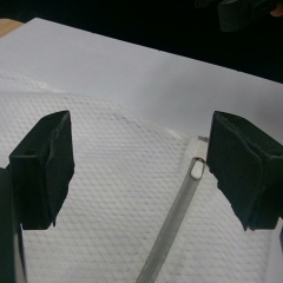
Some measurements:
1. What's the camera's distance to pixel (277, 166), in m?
approximately 0.076 meters
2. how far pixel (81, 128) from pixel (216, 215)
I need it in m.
approximately 0.166 meters
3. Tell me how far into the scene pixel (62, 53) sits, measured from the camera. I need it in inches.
approximately 15.4 inches
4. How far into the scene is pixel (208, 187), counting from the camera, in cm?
approximately 24.9 centimeters
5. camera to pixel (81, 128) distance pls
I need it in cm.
approximately 28.6 centimeters
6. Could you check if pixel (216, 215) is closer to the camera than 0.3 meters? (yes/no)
yes
